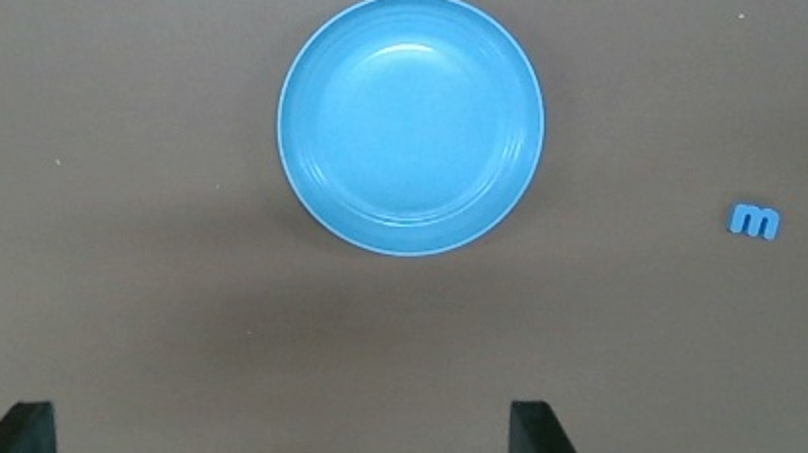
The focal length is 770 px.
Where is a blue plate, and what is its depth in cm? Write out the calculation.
Location: (409, 124)
Endpoints: (276, 124), (544, 124)
Size in the image = 544 - 276 = 268 px
Physical size ≈ 19.8 cm
Distance from the camera = focal length × physical size / size in the image = 770 × 19.8 / 268 = 56.9 cm
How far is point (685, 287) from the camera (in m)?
0.612
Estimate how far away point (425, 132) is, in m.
0.588
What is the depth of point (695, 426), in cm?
62.7
